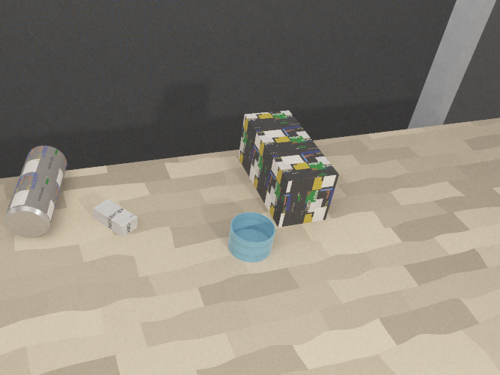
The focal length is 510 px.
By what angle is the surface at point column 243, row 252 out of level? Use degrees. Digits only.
90

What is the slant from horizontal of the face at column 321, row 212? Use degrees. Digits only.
90

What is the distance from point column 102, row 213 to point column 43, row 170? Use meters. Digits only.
0.096

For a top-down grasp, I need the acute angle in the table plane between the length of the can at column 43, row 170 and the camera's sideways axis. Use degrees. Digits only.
84

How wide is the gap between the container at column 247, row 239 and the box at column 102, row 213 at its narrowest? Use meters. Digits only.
0.121

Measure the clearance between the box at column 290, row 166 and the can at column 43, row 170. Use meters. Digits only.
0.259

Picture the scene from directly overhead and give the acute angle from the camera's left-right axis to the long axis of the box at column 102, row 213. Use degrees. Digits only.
33

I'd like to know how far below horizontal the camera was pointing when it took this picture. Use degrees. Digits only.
38

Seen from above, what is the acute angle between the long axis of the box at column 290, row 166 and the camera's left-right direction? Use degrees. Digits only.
69

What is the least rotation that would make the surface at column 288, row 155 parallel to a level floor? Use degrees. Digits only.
0

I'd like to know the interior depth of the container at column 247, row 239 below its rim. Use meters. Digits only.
0.029

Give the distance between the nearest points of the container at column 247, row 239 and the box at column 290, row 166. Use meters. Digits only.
0.028

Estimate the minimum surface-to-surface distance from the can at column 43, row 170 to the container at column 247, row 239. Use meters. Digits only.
0.221

